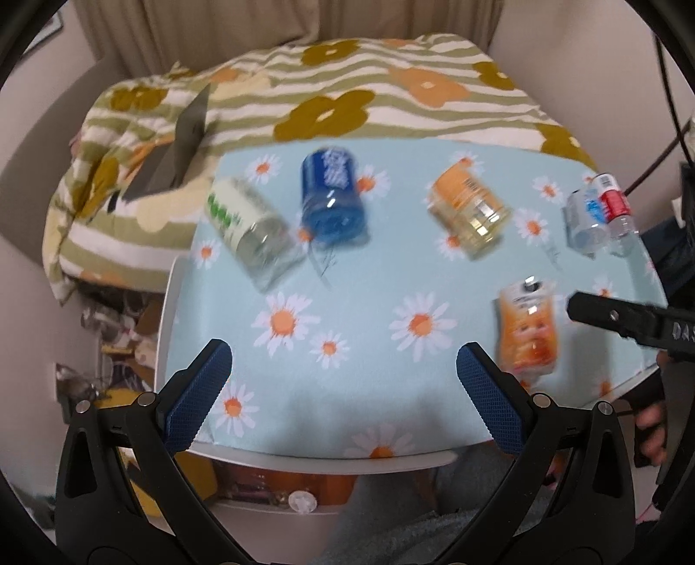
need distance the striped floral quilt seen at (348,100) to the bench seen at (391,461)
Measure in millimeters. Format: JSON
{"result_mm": 827}
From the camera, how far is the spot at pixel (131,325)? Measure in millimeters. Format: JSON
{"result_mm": 827}
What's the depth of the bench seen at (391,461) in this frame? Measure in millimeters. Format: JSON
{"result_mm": 181}
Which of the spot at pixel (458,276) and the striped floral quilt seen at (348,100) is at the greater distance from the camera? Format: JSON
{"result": "striped floral quilt seen at (348,100)"}
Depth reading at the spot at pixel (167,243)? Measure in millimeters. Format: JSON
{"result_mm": 585}
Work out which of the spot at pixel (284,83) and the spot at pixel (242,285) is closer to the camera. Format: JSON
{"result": "spot at pixel (242,285)"}
